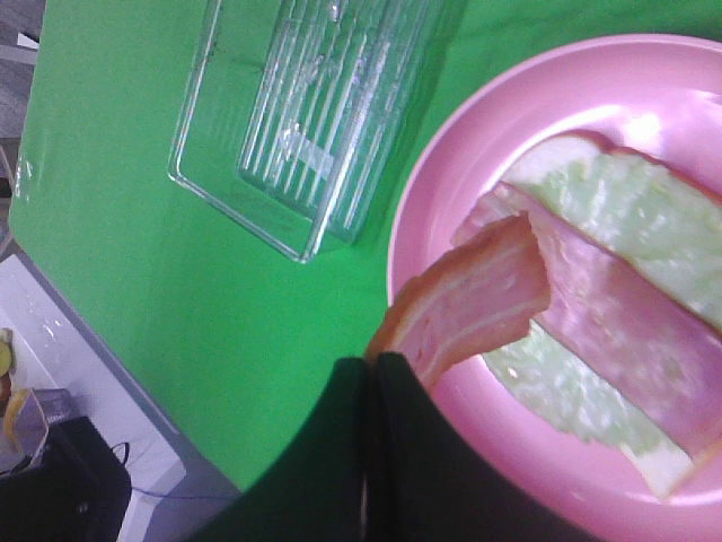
Of the point at 210,108 and the point at 86,263, the shallower in depth is the point at 210,108.
As far as I can tell, the point at 373,151 is 330mm from the camera.
The actual distance between the point at 519,382 and the point at 360,347 is close to 112mm.
